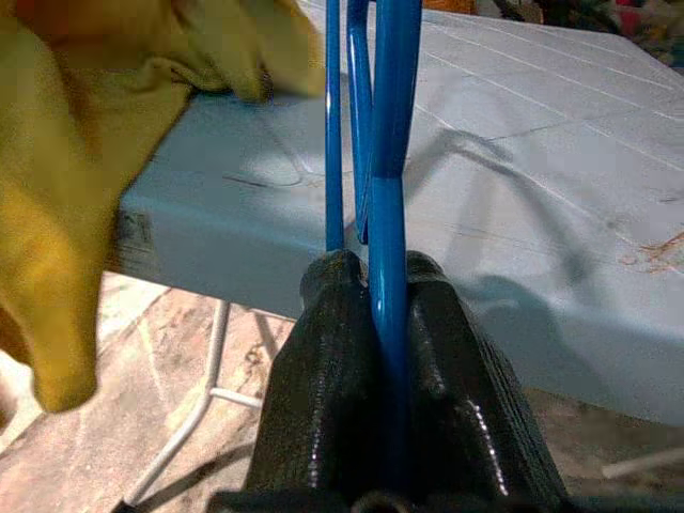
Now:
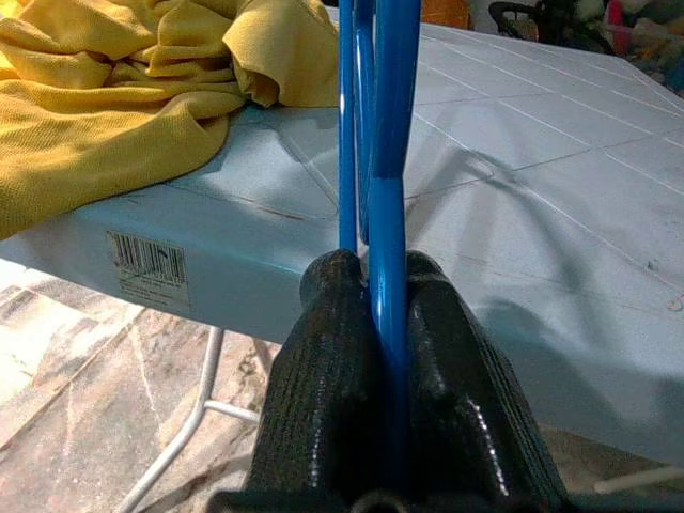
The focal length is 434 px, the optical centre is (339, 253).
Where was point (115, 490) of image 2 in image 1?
[126, 476]
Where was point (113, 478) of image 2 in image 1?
[124, 465]
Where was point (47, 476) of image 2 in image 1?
[61, 462]
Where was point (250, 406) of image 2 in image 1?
[257, 394]
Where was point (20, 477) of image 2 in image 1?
[36, 464]
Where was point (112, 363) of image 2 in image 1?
[122, 355]
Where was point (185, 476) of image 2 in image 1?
[194, 462]
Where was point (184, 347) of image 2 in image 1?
[192, 339]
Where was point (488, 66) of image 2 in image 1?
[481, 47]
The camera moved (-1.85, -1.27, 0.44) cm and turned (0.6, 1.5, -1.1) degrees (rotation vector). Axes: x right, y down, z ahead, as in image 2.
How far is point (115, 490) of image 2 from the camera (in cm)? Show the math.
In image 1: (126, 476)
Lens distortion: small
Without the rotation = (126, 476) rotated by (-0.6, -1.5, 1.1) degrees = (106, 481)
Disparity in x = 106 - 115 = -9 px, too small to triangulate
Depth by eye ≈ 75.2 cm
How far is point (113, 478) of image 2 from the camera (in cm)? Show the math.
In image 1: (124, 465)
Lens distortion: small
Without the rotation = (124, 465) rotated by (-0.6, -1.5, 1.1) degrees = (104, 469)
Disparity in x = 104 - 113 = -9 px, too small to triangulate
Depth by eye ≈ 76.8 cm
